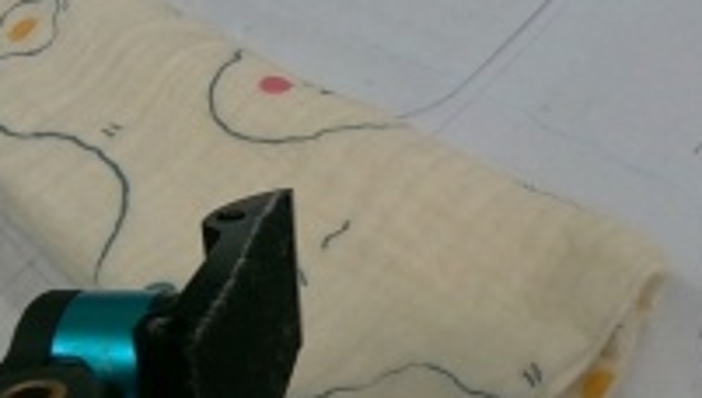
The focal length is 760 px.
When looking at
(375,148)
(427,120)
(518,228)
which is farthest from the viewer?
(427,120)

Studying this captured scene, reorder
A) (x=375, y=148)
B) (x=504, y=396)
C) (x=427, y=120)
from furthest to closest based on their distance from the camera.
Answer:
1. (x=427, y=120)
2. (x=375, y=148)
3. (x=504, y=396)

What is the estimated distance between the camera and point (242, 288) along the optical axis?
81mm

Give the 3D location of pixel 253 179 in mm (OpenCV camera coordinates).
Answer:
(-21, -4, 168)

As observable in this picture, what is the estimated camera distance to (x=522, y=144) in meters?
0.18

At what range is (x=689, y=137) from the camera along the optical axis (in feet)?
0.55

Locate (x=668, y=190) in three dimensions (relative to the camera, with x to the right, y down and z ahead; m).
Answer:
(0.070, -0.002, 0.161)

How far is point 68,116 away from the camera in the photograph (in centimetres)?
19.9

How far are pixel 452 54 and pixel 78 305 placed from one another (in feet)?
0.47

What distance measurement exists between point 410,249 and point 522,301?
2.5 cm

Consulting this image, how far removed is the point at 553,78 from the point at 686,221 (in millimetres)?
53

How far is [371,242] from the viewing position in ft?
0.49

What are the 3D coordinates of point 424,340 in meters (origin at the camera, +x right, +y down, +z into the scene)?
(0.013, 0.024, 0.128)

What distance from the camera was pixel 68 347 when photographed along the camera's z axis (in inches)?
3.00

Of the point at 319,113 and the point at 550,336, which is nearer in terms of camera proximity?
the point at 550,336

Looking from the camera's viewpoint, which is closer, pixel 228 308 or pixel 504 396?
pixel 228 308

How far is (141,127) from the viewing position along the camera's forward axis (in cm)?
18.9

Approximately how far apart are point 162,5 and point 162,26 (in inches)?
0.61

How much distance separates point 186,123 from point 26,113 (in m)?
0.05

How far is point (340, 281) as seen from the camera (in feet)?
0.48

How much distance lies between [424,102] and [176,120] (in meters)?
0.06

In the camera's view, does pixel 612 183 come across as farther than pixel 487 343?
Yes

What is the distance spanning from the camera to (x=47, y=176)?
18.5 cm
